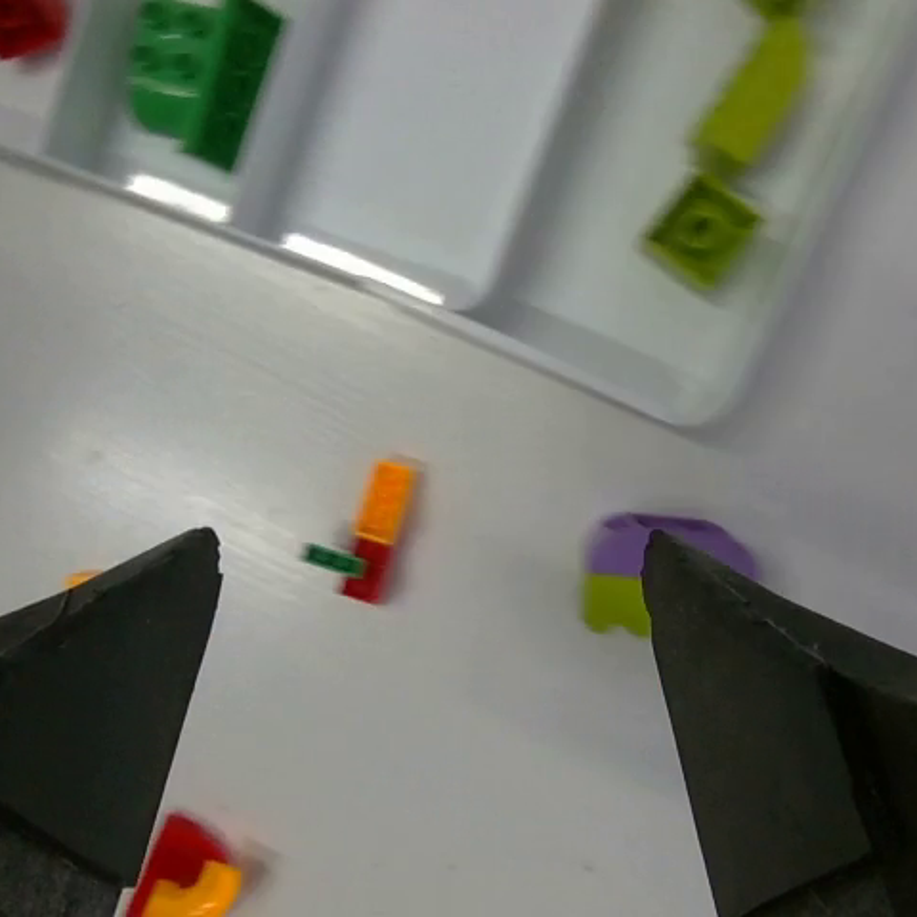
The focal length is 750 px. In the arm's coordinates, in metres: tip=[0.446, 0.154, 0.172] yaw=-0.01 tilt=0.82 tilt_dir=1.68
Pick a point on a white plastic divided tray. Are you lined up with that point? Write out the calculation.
White plastic divided tray: pixel (474, 153)
Going straight down, the gripper lands at: (497, 473)
Error right in the image ≈ -0.008 m
Error up in the image ≈ 0.128 m
Image right, in the arm's axes = (cos(yaw), sin(yaw)) = (cos(-0.01), sin(-0.01)) = (1.000, -0.010)
Image up, in the arm's axes = (-sin(yaw), cos(yaw)) = (0.010, 1.000)
Move = error right * image right + error up * image up = -0.008 * (1.000, -0.010) + 0.128 * (0.010, 1.000) = (-0.007, 0.128) m
Target = tip + move = (0.446, 0.154) + (-0.007, 0.128) = (0.439, 0.282) m
Distance to move = sqrt((-0.007)^2 + 0.128^2) = 0.128 m
Lined up (within 0.02 m)? 0.128 >= 0.02, so no
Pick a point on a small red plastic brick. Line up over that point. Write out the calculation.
Small red plastic brick: pixel (369, 587)
Going straight down, the gripper lands at: (497, 473)
Error right in the image ≈ -0.050 m
Error up in the image ≈ -0.044 m
Image right, in the arm's axes = (cos(yaw), sin(yaw)) = (cos(-0.01), sin(-0.01)) = (1.000, -0.010)
Image up, in the arm's axes = (-sin(yaw), cos(yaw)) = (0.010, 1.000)
Move = error right * image right + error up * image up = -0.050 * (1.000, -0.010) + (-0.044) * (0.010, 1.000) = (-0.050, -0.043) m
Target = tip + move = (0.446, 0.154) + (-0.050, -0.043) = (0.396, 0.111) m
Distance to move = sqrt((-0.050)^2 + (-0.043)^2) = 0.066 m
Lined up before moving (within 0.02 m)? 0.066 >= 0.02, so no
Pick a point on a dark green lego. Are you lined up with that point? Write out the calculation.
Dark green lego: pixel (700, 239)
Going straight down, the gripper lands at: (497, 473)
Error right in the image ≈ 0.076 m
Error up in the image ≈ 0.089 m
Image right, in the arm's axes = (cos(yaw), sin(yaw)) = (cos(-0.01), sin(-0.01)) = (1.000, -0.010)
Image up, in the arm's axes = (-sin(yaw), cos(yaw)) = (0.010, 1.000)
Move = error right * image right + error up * image up = 0.076 * (1.000, -0.010) + 0.089 * (0.010, 1.000) = (0.077, 0.088) m
Target = tip + move = (0.446, 0.154) + (0.077, 0.088) = (0.523, 0.242) m
Distance to move = sqrt(0.077^2 + 0.088^2) = 0.117 m
Lined up (within 0.02 m)? 0.117 >= 0.02, so no
